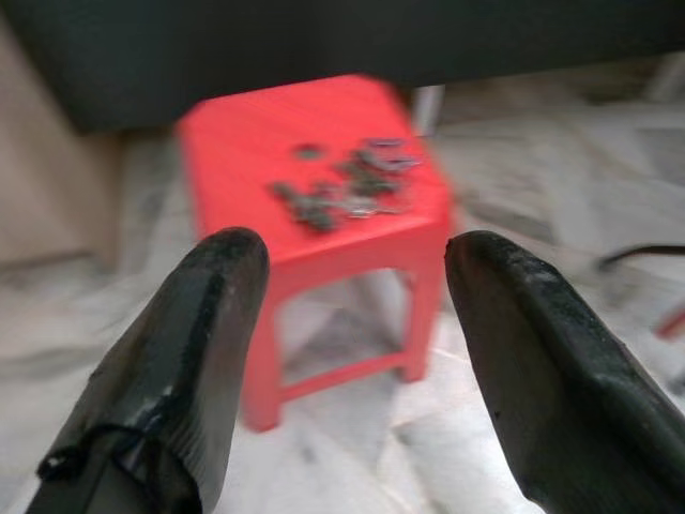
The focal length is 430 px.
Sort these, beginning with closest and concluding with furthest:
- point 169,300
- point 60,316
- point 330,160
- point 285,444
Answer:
point 169,300
point 330,160
point 285,444
point 60,316

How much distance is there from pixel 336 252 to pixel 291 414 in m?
0.458

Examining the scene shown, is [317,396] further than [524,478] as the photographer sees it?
Yes

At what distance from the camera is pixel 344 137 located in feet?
1.634

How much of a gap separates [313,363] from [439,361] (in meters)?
0.240

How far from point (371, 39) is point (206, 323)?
86.2 centimetres

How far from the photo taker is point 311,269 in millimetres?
423

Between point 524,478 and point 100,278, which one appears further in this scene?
point 100,278

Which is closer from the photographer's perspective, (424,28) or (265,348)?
(265,348)

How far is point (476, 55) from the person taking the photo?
0.889 meters

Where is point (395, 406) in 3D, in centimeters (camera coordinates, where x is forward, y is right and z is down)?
(77.5, 9.8, 28.2)

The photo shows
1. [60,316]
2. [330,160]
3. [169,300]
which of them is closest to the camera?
[169,300]

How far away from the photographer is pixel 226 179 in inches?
17.96

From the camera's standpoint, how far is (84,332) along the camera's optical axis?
838 mm

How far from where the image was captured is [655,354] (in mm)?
822

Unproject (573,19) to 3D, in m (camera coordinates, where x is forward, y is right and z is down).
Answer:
(0.869, 0.467, -0.460)

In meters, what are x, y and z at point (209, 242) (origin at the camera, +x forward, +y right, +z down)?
(0.084, -0.025, -0.001)

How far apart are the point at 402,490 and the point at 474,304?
0.722 metres

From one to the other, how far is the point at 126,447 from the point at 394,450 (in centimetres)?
75.5

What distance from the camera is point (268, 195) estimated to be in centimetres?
44.4

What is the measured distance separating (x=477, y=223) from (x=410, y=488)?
1.905 ft

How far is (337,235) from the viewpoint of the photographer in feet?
1.366

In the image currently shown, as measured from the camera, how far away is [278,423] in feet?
2.440
